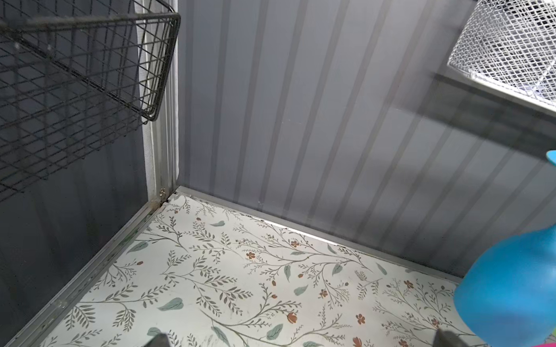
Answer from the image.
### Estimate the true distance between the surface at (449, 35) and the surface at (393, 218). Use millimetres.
approximately 318 millimetres

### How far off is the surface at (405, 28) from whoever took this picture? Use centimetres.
approximately 38.5 centimetres

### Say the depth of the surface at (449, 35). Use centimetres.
approximately 37.4 centimetres

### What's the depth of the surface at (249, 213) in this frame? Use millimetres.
approximately 564 millimetres

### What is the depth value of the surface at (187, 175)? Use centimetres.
approximately 60.7 centimetres

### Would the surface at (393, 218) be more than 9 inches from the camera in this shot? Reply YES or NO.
YES

